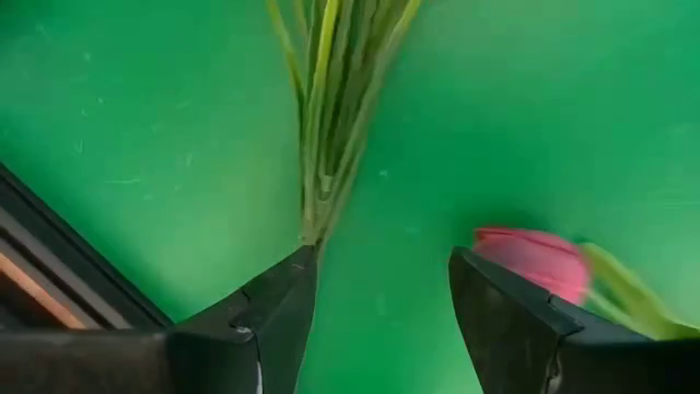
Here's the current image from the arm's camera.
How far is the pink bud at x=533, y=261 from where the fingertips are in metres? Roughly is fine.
The separation between the fingertips and the pink bud at x=533, y=261 measures 0.06 m.

